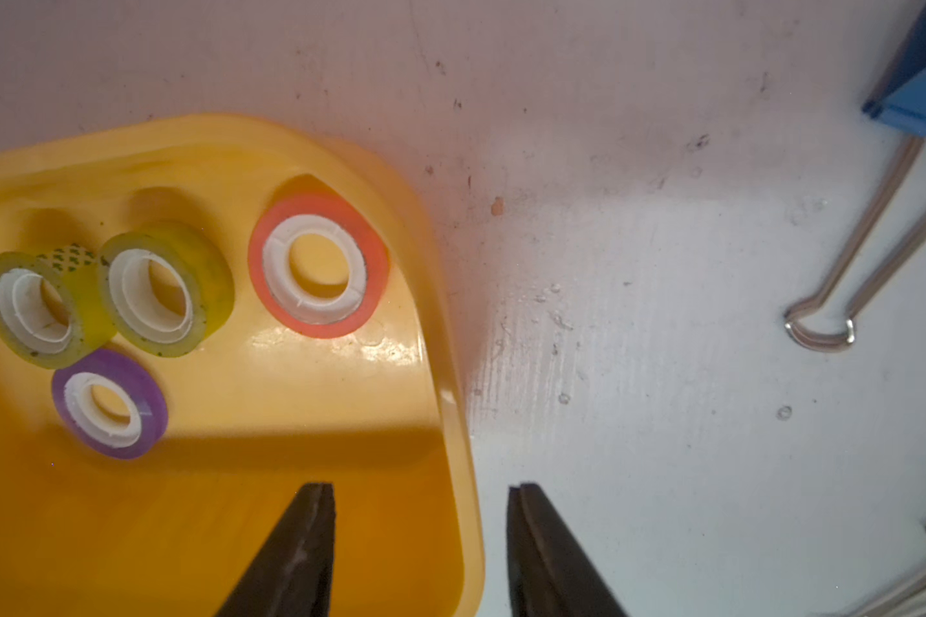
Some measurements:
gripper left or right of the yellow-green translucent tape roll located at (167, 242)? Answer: right
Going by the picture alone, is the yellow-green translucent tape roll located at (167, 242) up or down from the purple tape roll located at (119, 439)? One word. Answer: up
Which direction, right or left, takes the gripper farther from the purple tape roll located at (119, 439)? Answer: right
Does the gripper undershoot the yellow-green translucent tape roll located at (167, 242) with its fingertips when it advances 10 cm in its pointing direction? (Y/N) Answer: N
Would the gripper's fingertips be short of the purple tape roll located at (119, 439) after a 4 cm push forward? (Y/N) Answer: Y
